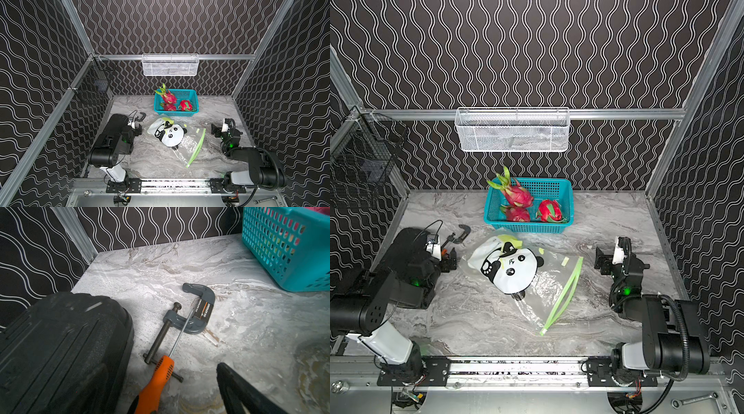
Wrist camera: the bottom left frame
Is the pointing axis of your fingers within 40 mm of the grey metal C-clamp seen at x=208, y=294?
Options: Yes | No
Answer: No
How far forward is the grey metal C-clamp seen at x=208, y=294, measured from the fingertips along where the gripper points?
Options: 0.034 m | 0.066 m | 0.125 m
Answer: 0.125 m
